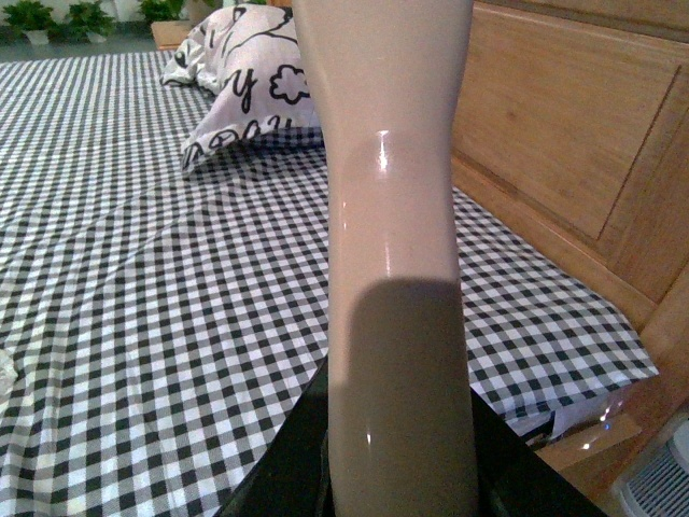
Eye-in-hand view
The spot at (x=443, y=450) has a depth from the camera of 6.5 centimeters.
From the lens, the spot at (x=37, y=289) is about 46.7 centimeters away.
The spot at (x=657, y=283) lies at a distance from the beige brush handle at (x=392, y=215) of about 45.6 centimeters.
Depth comparison of the spot at (x=580, y=56) and the spot at (x=538, y=485): the farther is the spot at (x=580, y=56).
